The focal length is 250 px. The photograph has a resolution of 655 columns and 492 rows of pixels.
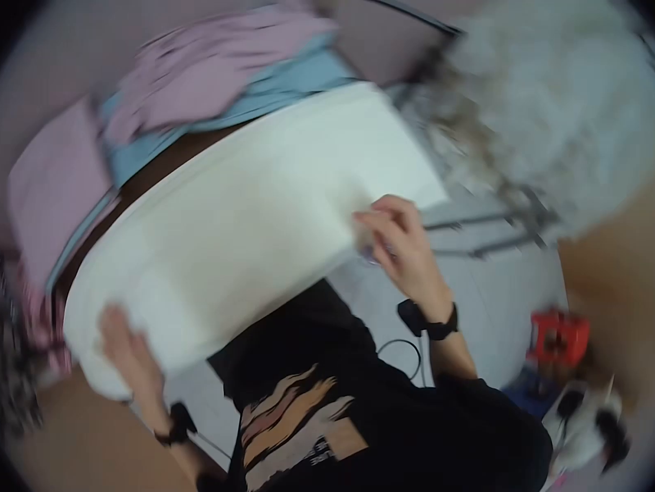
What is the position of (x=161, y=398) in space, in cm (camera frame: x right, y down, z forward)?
(-27.6, 24.4, 28.7)

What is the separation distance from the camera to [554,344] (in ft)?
4.473

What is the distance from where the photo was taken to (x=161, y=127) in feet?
1.013

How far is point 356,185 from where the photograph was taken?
1.273 feet

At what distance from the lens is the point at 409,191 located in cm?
40.6

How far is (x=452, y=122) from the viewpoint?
41.49 inches

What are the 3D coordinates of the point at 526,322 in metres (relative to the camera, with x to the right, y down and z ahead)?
(1.483, 0.557, 1.368)

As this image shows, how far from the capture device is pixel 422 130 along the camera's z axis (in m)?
1.175

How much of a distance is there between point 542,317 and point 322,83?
2.125 meters

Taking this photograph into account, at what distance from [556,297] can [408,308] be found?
2.055 metres

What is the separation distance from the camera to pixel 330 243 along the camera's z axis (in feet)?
1.306

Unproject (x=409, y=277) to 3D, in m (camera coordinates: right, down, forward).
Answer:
(0.100, 0.038, 0.294)

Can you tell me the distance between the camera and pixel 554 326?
4.493ft

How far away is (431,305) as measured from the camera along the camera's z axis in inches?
12.16

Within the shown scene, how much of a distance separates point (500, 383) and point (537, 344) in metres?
0.458
